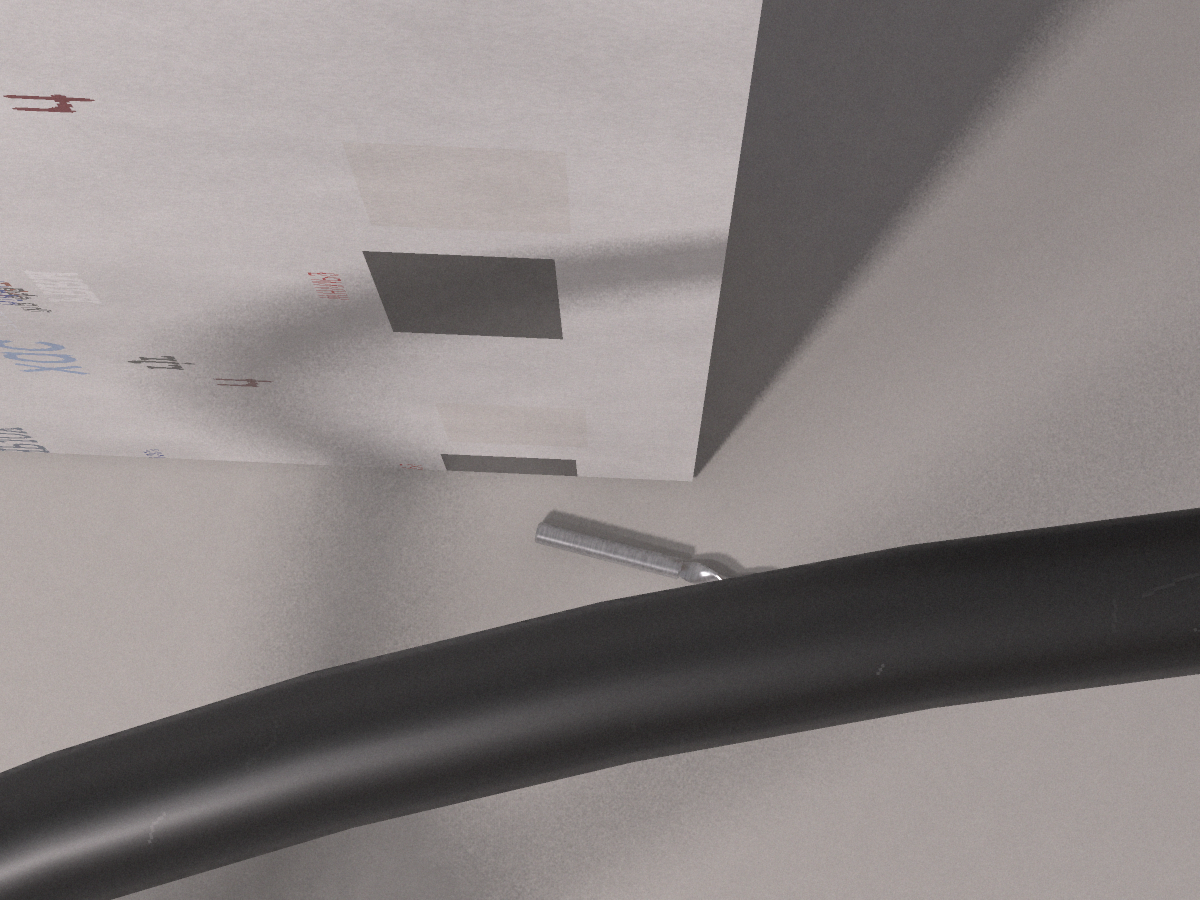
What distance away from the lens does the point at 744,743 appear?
55.7 centimetres

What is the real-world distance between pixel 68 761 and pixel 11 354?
0.149 metres

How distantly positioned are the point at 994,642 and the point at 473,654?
43 mm

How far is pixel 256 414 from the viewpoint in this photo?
1.669 ft

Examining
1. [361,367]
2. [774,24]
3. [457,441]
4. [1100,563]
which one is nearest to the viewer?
[1100,563]

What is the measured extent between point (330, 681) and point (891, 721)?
9.83 inches

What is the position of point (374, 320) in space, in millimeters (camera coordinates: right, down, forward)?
(-25, -14, 425)

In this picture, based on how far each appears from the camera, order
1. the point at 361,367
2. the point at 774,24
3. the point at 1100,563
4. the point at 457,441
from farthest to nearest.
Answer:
the point at 774,24
the point at 457,441
the point at 361,367
the point at 1100,563

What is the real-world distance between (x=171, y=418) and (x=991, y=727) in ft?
0.427

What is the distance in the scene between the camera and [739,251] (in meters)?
0.566

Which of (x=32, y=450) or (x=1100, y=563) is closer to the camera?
(x=1100, y=563)

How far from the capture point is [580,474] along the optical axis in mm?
559

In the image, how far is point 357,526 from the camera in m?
0.561

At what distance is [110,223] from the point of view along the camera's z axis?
1.222ft

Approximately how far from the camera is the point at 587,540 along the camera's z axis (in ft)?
1.829

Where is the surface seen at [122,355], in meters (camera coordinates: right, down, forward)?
(-0.058, -0.011, 0.460)

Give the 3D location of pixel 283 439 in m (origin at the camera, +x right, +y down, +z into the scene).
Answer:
(-0.044, -0.001, 0.534)

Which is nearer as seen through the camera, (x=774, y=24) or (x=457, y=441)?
(x=457, y=441)

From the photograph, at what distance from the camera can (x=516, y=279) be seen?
394mm

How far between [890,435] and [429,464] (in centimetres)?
6.8

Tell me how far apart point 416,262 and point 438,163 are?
51 millimetres

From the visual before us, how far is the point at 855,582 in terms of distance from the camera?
1.015ft

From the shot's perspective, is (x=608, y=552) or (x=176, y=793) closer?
(x=176, y=793)
